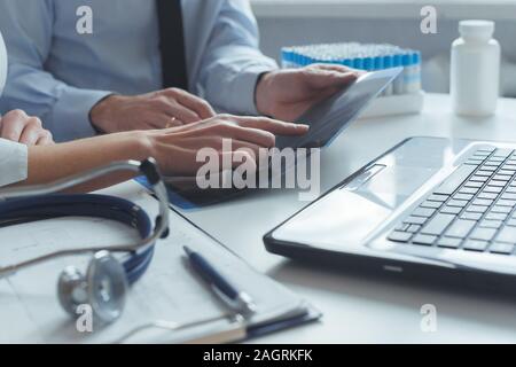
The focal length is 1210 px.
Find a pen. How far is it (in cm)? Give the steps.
Pixel: (220, 283)
Opposite edges: (184, 248), (251, 313)
Span in pixels = sqrt((251 - 184)^2 + (313 - 248)^2) = 93 px
Physical span ≈ 8.5 cm
Depth = focal length * physical span / span in pixels = 1210 * 8.5 / 93 = 110.6 cm
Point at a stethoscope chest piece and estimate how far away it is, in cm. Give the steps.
Pixel: (94, 288)
Opposite edges: (59, 297), (126, 280)
Span in pixels = sqrt((126 - 59)^2 + (297 - 280)^2) = 69 px
Physical span ≈ 6.1 cm
Depth = focal length * physical span / span in pixels = 1210 * 6.1 / 69 = 107.0 cm
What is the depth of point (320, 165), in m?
1.505
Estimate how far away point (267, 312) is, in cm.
107.1
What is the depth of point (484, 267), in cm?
109.6
